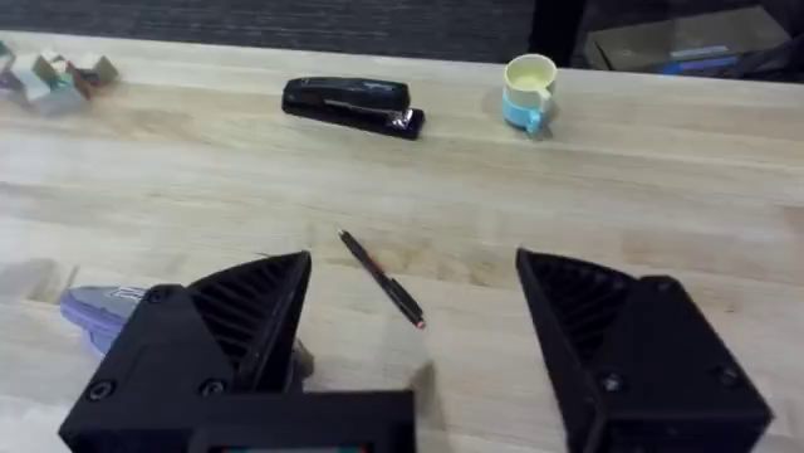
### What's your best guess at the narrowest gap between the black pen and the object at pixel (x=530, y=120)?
22.5 centimetres

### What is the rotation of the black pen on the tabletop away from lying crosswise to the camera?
48 degrees

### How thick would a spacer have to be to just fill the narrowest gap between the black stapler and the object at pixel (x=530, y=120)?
9.5 centimetres

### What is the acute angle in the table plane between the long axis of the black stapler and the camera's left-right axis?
17 degrees

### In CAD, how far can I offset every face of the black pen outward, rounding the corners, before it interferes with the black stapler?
13.7 centimetres

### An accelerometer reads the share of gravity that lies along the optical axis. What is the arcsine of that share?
61 degrees

